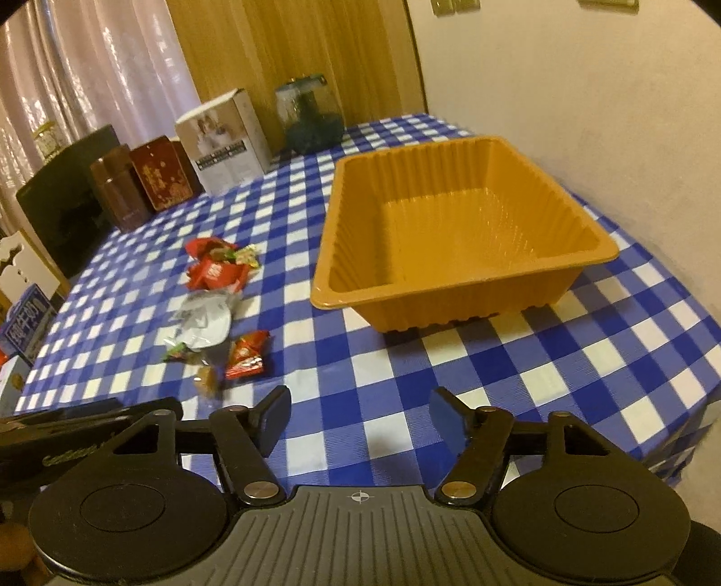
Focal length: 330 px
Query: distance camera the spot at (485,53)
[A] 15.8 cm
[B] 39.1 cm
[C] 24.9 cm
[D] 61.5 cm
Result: [B]
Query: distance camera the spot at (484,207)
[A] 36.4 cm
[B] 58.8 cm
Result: [A]
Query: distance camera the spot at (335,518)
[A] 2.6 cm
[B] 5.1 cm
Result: [B]
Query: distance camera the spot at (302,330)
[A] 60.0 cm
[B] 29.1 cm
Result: [B]
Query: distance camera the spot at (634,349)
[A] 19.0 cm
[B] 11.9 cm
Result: [A]
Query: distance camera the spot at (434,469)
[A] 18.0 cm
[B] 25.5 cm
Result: [A]
